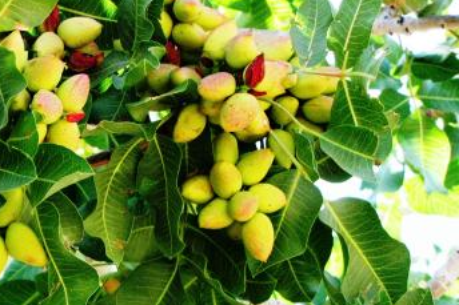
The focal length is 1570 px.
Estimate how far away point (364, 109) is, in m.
0.749
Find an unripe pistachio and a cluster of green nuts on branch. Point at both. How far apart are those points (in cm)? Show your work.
Unripe pistachio: pixel (259, 237), depth ≈ 73.3 cm
Cluster of green nuts on branch: pixel (239, 113), depth ≈ 71.6 cm
Gap across the image ≈ 5.9 cm
Depth gap = 73.3 - 71.6 = 1.7 cm
Distance = √(gap across the image² + depth gap²) = √(5.9² + 1.7²) = 6.1 cm
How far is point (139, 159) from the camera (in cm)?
76.0
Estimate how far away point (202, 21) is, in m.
0.770
